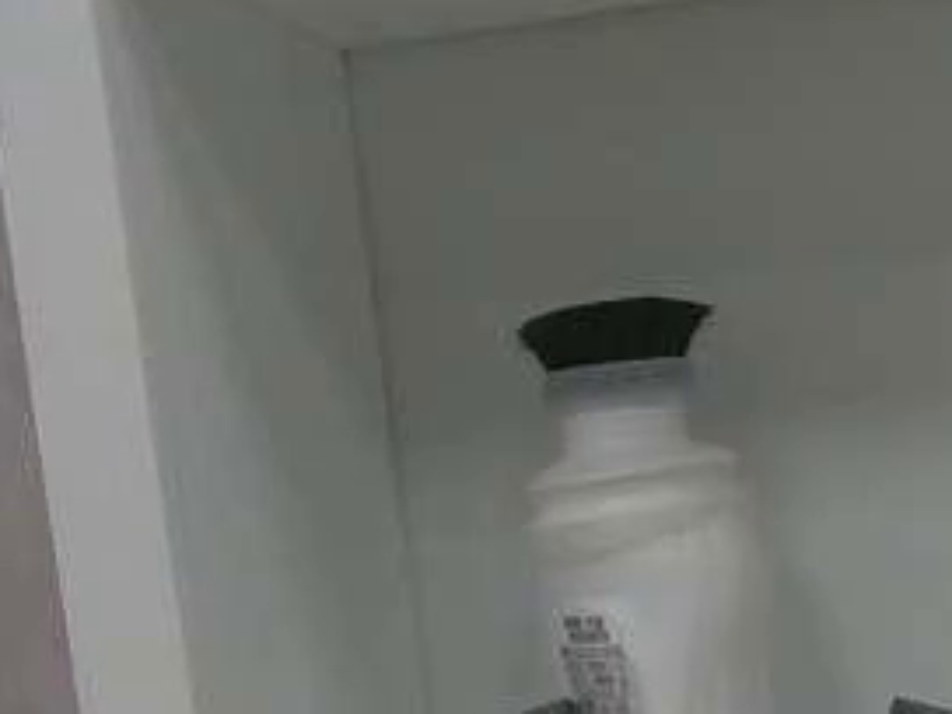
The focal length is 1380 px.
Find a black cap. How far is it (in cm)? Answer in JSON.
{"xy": [617, 334], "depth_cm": 22.2}
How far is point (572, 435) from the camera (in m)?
0.23
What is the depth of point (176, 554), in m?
0.19
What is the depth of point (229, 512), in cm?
20.5
